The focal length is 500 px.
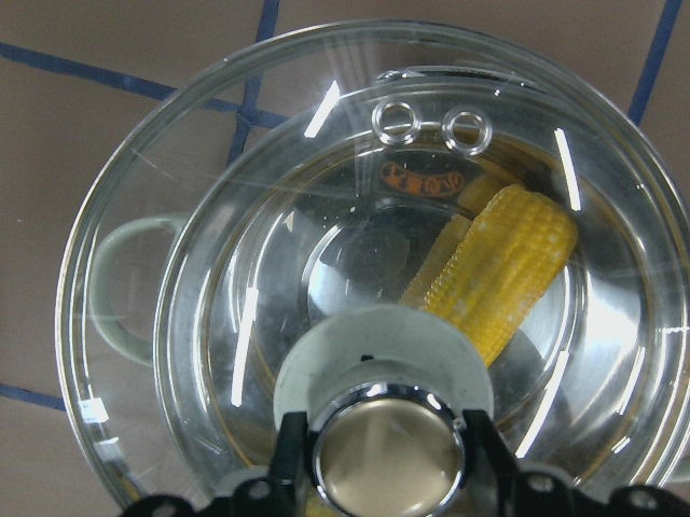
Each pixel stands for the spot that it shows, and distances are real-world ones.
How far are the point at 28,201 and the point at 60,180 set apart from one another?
2.8cm

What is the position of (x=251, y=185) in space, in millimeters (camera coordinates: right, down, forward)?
(-40, -31, 209)

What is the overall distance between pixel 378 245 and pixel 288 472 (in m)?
0.155

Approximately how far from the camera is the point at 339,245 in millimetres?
258

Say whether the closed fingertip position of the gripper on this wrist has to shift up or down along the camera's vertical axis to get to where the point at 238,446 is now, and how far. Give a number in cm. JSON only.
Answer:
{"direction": "down", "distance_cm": 2.5}

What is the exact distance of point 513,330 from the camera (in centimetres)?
25.3

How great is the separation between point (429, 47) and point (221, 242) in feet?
0.368

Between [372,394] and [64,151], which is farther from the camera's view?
[64,151]

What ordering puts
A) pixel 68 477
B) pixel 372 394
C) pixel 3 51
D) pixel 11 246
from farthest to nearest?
pixel 68 477, pixel 11 246, pixel 3 51, pixel 372 394

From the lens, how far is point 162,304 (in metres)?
0.203

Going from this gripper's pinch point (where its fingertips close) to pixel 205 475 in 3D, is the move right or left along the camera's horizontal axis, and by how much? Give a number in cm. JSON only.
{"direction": "left", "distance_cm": 7.1}

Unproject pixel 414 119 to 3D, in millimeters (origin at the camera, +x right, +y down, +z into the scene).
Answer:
(27, -56, 199)

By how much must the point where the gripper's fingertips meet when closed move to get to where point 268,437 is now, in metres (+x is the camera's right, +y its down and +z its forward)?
(-0.050, 0.029, 0.083)

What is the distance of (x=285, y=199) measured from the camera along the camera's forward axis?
227 millimetres

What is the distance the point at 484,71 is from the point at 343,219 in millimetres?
99

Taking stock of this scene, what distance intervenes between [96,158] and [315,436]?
0.933 feet

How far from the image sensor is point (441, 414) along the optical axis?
0.410ft

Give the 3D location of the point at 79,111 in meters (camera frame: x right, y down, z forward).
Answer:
(-0.175, -0.098, 0.327)

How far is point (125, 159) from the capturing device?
171 millimetres

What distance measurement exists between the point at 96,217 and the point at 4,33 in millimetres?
234

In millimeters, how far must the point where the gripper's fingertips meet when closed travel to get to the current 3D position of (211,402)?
93

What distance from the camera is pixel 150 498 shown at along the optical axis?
0.348ft

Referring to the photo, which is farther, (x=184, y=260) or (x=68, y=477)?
(x=68, y=477)

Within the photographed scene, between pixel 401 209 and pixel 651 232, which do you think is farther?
pixel 401 209

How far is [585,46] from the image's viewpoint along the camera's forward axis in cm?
31.6

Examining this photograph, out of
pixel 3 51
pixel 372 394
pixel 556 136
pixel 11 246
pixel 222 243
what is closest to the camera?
pixel 372 394

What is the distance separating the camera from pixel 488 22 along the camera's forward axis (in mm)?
314
